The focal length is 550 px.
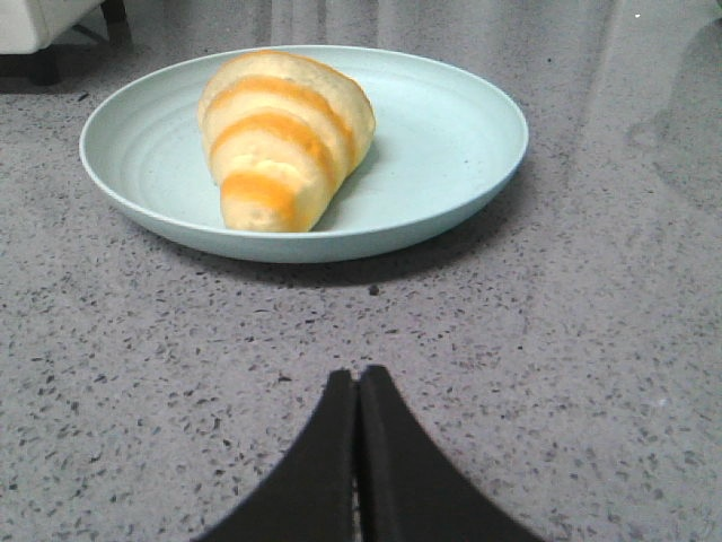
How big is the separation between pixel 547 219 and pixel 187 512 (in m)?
0.18

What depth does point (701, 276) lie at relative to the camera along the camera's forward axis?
0.697 ft

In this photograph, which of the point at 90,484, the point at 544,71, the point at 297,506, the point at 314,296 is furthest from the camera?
the point at 544,71

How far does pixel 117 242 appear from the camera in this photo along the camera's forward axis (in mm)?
225

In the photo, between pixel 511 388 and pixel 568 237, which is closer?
pixel 511 388

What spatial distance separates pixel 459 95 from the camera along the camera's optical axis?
0.31 meters

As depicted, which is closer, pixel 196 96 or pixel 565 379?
pixel 565 379

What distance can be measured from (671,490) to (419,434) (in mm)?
96

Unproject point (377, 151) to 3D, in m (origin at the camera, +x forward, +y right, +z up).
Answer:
(0.283, 0.006, 0.055)

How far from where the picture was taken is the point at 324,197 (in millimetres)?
221

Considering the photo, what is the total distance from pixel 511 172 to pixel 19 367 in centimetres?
18.2

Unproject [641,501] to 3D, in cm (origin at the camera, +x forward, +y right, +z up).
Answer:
(14.1, 7.0, -6.1)

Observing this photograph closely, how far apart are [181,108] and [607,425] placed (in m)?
0.26

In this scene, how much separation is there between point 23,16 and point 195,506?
30.0 centimetres

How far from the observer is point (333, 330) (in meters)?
0.19

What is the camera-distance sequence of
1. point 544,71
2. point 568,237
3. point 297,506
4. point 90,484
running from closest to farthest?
point 297,506 < point 90,484 < point 568,237 < point 544,71

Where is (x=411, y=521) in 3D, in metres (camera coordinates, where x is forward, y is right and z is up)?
(0.064, 0.005, -0.030)

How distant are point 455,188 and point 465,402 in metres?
0.12

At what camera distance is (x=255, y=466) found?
0.15 meters

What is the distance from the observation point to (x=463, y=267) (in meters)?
0.21

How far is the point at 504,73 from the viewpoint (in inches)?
15.14

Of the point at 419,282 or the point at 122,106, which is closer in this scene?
the point at 419,282

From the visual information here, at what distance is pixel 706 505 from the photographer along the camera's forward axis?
0.14 meters
